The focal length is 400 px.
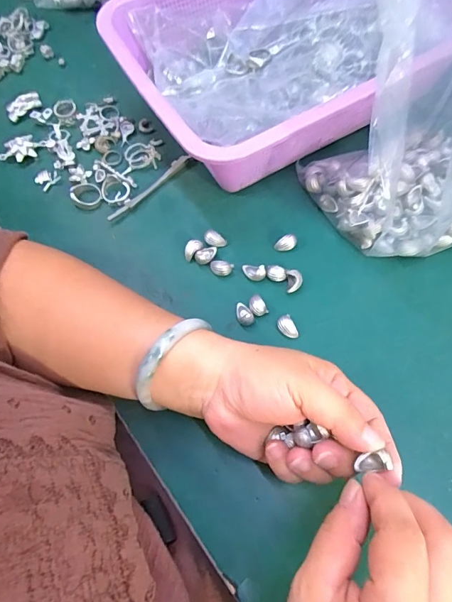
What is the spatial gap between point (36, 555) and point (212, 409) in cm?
10.9

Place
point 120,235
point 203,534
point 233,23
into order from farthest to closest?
point 233,23
point 120,235
point 203,534

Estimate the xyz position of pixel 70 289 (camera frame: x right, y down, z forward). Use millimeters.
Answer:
(-100, -6, 266)

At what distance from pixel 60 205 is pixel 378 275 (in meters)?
0.295

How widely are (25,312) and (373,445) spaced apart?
0.223 meters

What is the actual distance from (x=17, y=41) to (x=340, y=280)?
0.446 m

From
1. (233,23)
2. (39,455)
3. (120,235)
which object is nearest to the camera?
(39,455)

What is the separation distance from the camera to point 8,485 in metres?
0.168

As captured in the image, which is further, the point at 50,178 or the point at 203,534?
the point at 50,178

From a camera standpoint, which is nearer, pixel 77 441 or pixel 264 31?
pixel 77 441

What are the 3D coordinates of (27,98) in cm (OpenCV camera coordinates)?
(-20.2, -20.6, 42.9)

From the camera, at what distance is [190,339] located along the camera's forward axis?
0.819ft

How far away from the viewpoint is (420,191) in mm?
332

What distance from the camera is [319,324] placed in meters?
0.319

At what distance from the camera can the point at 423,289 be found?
32.4cm

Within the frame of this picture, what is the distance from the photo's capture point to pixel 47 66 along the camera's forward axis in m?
0.459

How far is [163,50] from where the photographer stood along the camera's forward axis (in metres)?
0.397

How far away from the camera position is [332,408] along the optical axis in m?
0.206

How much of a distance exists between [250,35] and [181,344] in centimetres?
33.0

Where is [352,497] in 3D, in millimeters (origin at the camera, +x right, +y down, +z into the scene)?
(64, 99, 193)

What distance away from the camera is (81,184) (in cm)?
38.5

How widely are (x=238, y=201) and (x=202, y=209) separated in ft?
0.116

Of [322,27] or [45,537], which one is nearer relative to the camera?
[45,537]
